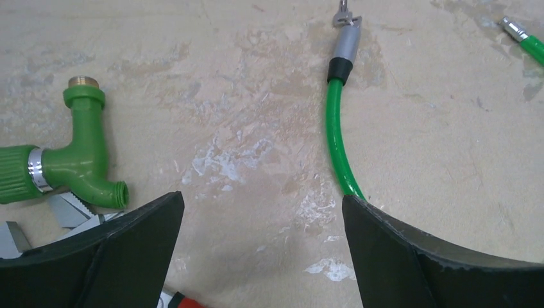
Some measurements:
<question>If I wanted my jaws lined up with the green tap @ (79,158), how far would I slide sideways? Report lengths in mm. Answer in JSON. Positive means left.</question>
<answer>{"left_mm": 128}</answer>
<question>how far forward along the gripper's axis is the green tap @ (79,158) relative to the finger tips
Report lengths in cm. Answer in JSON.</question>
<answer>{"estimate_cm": 4.5}</answer>
